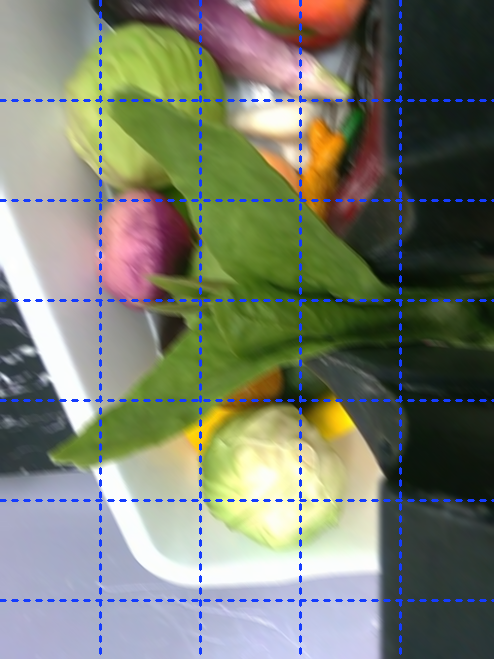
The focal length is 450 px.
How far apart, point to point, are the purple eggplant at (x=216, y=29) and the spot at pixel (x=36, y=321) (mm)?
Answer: Looks like 201 millimeters.
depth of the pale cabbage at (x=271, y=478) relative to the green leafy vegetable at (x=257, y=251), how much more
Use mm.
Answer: Estimated 173 millimeters.
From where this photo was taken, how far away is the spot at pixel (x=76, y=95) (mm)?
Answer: It's about 231 millimeters away.
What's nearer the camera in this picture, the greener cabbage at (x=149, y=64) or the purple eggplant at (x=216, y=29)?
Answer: That would be the greener cabbage.
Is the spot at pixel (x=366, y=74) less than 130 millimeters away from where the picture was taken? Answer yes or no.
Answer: No
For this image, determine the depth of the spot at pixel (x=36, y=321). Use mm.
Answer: Estimated at 246 millimeters.
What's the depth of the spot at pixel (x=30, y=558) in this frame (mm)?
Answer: Maybe 445 millimeters.
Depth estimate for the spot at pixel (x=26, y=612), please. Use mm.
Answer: Estimated at 396 millimeters.
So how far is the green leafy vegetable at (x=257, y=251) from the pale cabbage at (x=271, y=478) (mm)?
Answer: Just about 204 millimeters.
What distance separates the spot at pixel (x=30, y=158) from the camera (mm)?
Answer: 241 millimeters, roughly.
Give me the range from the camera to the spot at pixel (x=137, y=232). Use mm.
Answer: I'd say 249 millimeters.
